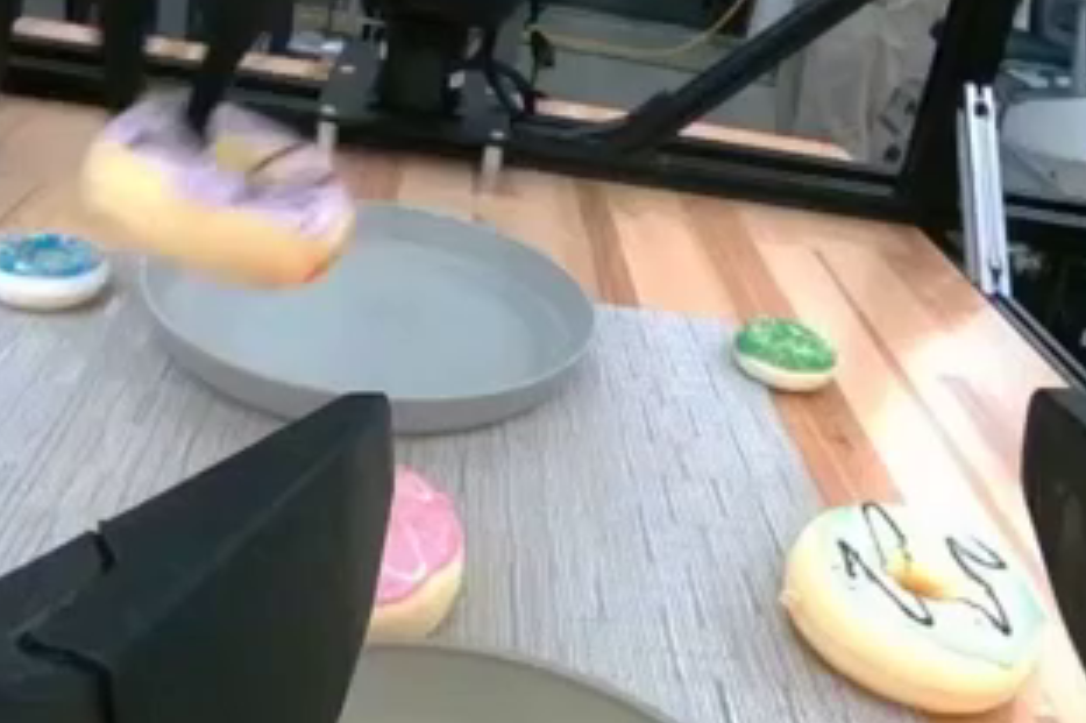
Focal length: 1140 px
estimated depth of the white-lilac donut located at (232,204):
327 millimeters.
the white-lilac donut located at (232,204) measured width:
77 millimeters.
